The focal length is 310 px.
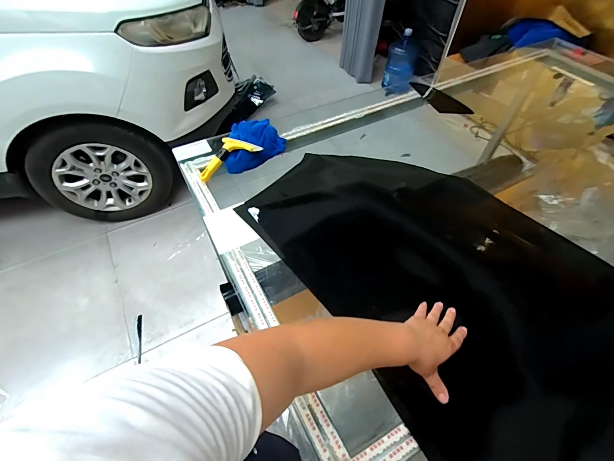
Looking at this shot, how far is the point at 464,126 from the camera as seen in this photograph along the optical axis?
94.05 inches

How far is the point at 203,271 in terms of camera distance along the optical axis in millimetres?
1626

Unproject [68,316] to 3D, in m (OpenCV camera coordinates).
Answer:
(-1.202, 0.436, 1.572)

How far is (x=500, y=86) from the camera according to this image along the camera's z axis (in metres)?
2.173

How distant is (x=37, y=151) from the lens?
1374mm

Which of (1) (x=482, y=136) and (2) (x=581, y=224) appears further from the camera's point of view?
(1) (x=482, y=136)

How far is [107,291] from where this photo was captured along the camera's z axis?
1533 millimetres

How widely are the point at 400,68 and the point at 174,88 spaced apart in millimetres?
1837

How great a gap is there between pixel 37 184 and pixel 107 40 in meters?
0.809

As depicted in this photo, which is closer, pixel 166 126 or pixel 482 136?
pixel 166 126

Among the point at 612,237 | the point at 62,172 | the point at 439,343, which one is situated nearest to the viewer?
the point at 439,343

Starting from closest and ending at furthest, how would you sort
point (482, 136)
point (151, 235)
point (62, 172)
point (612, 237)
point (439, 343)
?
1. point (439, 343)
2. point (612, 237)
3. point (62, 172)
4. point (151, 235)
5. point (482, 136)

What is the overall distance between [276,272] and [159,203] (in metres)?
1.096

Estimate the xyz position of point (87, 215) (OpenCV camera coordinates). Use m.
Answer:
(-1.200, -0.084, 1.703)

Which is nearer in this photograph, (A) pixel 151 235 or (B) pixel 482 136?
(A) pixel 151 235

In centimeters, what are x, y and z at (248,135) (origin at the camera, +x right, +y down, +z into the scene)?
(-14.7, -24.1, 79.1)

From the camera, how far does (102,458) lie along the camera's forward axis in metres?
0.138

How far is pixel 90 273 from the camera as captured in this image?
156.8 cm

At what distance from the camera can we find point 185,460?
6.36 inches

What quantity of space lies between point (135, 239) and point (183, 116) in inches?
28.67

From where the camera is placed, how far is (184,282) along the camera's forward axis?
158.5 centimetres

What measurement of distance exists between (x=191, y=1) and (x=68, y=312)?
5.436 ft
